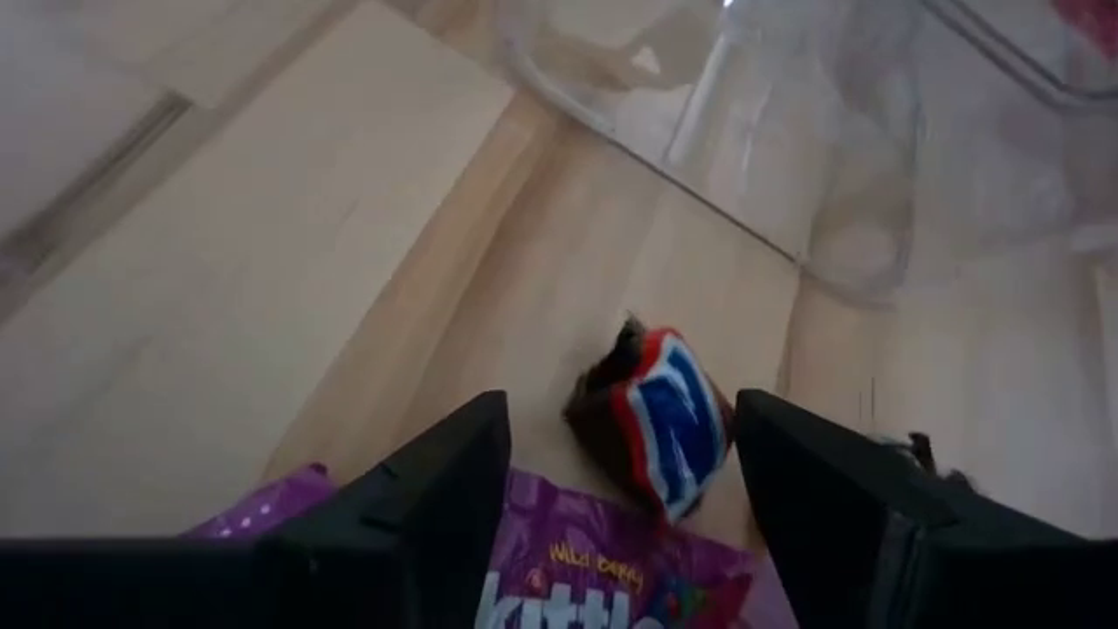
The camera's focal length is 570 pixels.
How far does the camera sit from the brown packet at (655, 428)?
10.3 cm

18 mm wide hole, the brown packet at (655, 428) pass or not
no

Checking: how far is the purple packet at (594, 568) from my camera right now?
10.2 cm

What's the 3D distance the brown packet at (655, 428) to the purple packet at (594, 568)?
2.7 cm

